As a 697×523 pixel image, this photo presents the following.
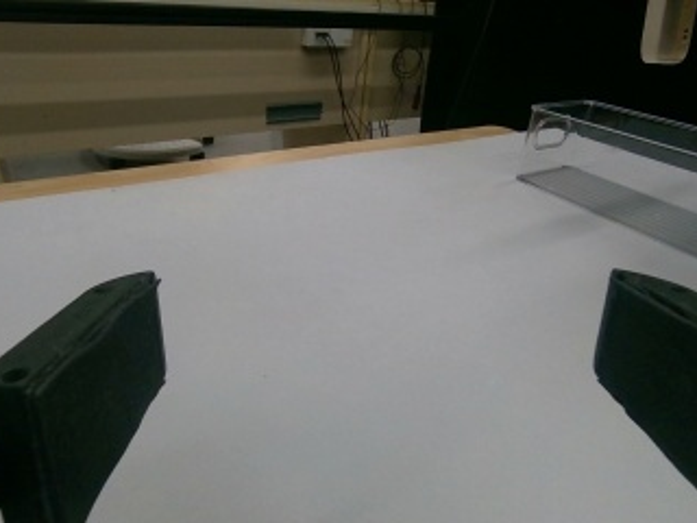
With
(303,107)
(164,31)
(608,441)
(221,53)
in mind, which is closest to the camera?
(608,441)

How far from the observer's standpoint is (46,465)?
5.6cm

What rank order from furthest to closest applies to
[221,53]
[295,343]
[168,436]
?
1. [221,53]
2. [295,343]
3. [168,436]

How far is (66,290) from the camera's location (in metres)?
0.265

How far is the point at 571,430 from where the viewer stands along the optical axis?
21.2 centimetres

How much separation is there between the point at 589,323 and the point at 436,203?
0.175 m

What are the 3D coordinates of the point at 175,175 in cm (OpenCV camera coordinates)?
(-17.6, -8.7, 47.2)

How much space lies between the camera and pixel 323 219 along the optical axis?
37.6 cm

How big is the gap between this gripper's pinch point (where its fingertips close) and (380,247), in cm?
23.1

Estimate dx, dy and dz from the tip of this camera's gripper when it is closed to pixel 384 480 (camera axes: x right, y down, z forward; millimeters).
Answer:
(9, 77, 68)

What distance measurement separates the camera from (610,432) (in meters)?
0.213

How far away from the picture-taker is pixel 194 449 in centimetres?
18.4

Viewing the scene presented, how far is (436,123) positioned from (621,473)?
5.181ft

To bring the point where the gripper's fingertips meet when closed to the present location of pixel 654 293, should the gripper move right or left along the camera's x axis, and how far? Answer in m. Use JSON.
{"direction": "right", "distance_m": 0.051}

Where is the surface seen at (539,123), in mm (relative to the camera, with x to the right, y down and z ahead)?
(184, -135, 466)

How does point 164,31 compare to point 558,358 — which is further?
point 164,31

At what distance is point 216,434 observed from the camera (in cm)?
19.2

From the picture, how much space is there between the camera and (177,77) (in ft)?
4.414

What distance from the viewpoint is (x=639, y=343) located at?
9.0 centimetres

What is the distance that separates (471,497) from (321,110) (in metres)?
1.609

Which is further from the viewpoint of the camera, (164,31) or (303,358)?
(164,31)

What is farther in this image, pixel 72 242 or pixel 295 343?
pixel 72 242

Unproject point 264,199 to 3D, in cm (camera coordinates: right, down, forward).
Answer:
(-7.2, -5.3, 40.0)

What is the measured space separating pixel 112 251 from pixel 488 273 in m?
0.252

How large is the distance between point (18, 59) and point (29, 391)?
1418mm

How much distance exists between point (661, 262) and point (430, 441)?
267mm

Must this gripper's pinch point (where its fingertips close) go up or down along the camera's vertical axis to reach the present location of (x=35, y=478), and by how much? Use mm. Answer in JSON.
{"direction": "down", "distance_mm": 19}
